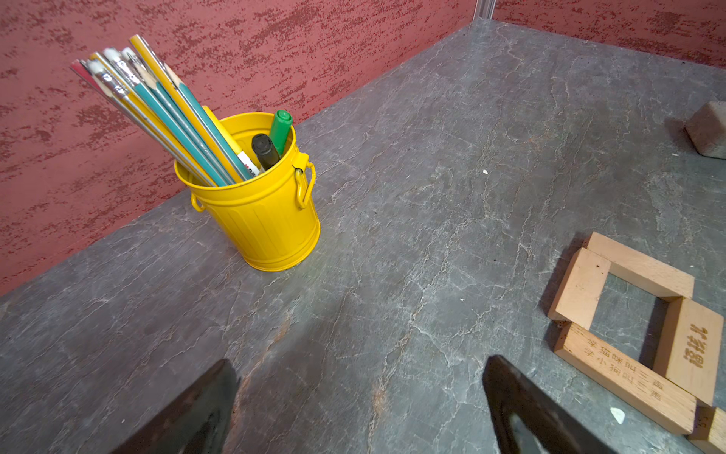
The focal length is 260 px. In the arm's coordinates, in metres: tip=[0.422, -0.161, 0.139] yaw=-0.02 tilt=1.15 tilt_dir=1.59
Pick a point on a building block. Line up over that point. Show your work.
Building block: at (573, 306)
Where the gripper would land: (376, 407)
Error right in the image ~ 0.169 m
Error up in the image ~ 0.062 m
Image right, in the arm's axes = (cos(yaw), sin(yaw)) = (cos(-0.02), sin(-0.02)) = (1.000, -0.020)
Image up, in the arm's axes = (-sin(yaw), cos(yaw)) = (0.020, 1.000)
Move = error right * image right + error up * image up = 0.169 * (1.000, -0.020) + 0.062 * (0.020, 1.000) = (0.170, 0.059) m
New position = tip + move = (0.422, -0.161) + (0.170, 0.059) = (0.592, -0.102) m
Distance to move = sqrt(0.170**2 + 0.059**2) = 0.180 m
Lined up before the move (within 0.02 m)? 0.180 >= 0.02, so no
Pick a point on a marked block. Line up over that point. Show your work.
Marked block: at (656, 398)
Where the gripper would land: (376, 407)
Error right in the image ~ 0.193 m
Error up in the image ~ 0.002 m
Image right, in the arm's axes = (cos(yaw), sin(yaw)) = (cos(-0.02), sin(-0.02)) = (1.000, -0.020)
Image up, in the arm's axes = (-sin(yaw), cos(yaw)) = (0.020, 1.000)
Move = error right * image right + error up * image up = 0.193 * (1.000, -0.020) + 0.002 * (0.020, 1.000) = (0.193, -0.002) m
New position = tip + move = (0.422, -0.161) + (0.193, -0.002) = (0.615, -0.163) m
Distance to move = sqrt(0.193**2 + (-0.002)**2) = 0.193 m
Lined up before the move (within 0.02 m)? 0.193 >= 0.02, so no
